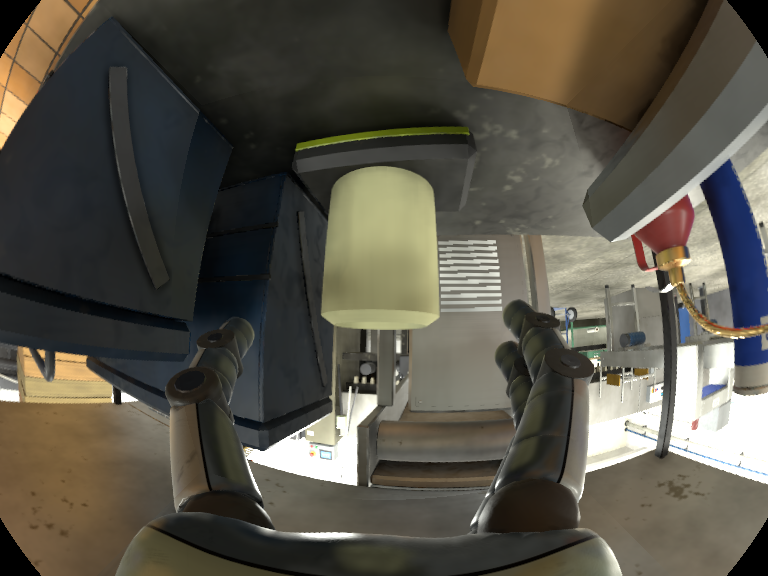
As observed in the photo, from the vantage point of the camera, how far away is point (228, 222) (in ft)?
0.81

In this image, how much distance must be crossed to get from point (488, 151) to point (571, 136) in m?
0.08

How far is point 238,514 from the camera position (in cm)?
3.4

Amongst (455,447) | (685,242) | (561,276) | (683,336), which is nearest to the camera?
(685,242)

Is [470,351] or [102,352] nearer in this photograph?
[102,352]

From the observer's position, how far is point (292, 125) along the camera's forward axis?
0.18 meters

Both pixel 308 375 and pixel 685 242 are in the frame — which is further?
pixel 308 375

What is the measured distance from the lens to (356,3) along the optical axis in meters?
0.09

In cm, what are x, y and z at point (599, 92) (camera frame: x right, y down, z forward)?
(9.8, -8.9, 7.1)

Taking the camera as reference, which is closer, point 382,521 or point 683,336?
point 382,521

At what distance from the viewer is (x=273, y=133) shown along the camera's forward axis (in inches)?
7.51

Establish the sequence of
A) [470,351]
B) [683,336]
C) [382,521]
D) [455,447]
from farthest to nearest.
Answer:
1. [683,336]
2. [470,351]
3. [455,447]
4. [382,521]

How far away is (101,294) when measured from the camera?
8.9 centimetres

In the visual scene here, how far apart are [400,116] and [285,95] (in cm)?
8.9

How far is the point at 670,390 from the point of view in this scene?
24.6cm

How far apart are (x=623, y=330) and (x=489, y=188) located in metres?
3.02

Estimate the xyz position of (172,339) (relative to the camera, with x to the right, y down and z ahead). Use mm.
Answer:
(-142, 35, 140)

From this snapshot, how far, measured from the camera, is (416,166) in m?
0.19

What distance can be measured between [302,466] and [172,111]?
7425mm

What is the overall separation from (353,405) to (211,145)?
216.2 centimetres

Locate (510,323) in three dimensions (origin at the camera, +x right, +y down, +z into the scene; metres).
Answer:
(0.058, 0.016, 0.113)

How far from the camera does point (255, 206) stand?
243mm

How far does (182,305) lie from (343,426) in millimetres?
2200
